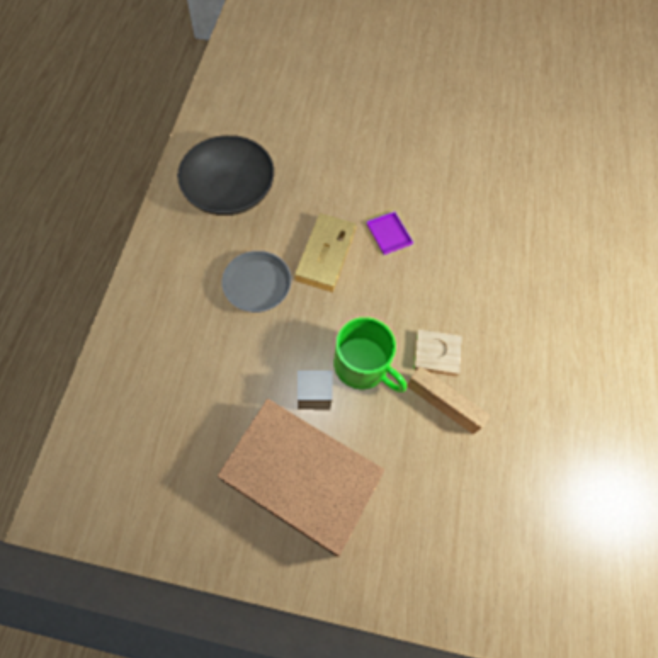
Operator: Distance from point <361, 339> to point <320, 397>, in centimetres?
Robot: 13 centimetres
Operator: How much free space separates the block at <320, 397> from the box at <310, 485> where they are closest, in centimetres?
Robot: 2 centimetres
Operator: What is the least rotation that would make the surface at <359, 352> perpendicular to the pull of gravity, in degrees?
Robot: 0 deg
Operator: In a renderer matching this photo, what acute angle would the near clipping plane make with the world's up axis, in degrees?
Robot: 67 deg
